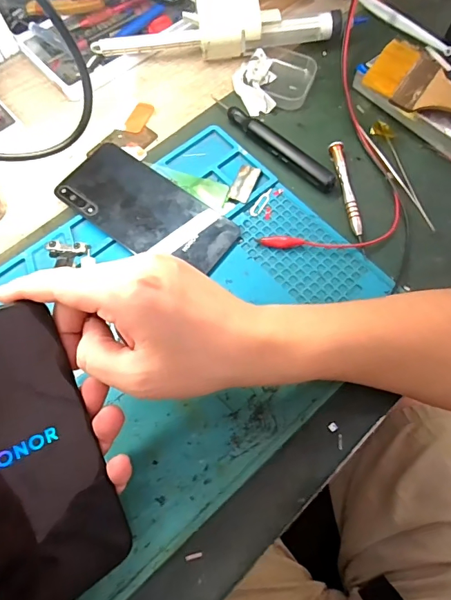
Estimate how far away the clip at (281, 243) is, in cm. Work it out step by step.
Opposite edges: (257, 242), (306, 242)
Physical size parallel to the image plane ≈ 4.0 cm
Size in the image = 306 - 257 = 49 px
Focal length ≈ 420 px
Distance from the camera = focal length × physical size / size in the image = 420 × 4.0 / 49 = 34.3 cm
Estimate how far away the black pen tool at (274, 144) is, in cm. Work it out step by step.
Opposite edges: (226, 107), (334, 187)
Physical size parallel to the image plane ≈ 12.4 cm
Size in the image = √((334 - 226)² + (187 - 107)²) = 134 px
Distance from the camera = focal length × physical size / size in the image = 420 × 12.4 / 134 = 38.9 cm
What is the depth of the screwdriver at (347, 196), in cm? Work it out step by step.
Opposite edges: (334, 141), (358, 241)
Physical size parallel to the image plane ≈ 9.0 cm
Size in the image = √((358 - 334)² + (241 - 141)²) = 103 px
Distance from the camera = focal length × physical size / size in the image = 420 × 9.0 / 103 = 36.7 cm
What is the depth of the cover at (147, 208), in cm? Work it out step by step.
Opposite edges: (78, 167), (219, 262)
Physical size parallel to the image plane ≈ 14.7 cm
Size in the image = √((219 - 78)² + (262 - 167)²) = 170 px
Distance from the camera = focal length × physical size / size in the image = 420 × 14.7 / 170 = 36.3 cm
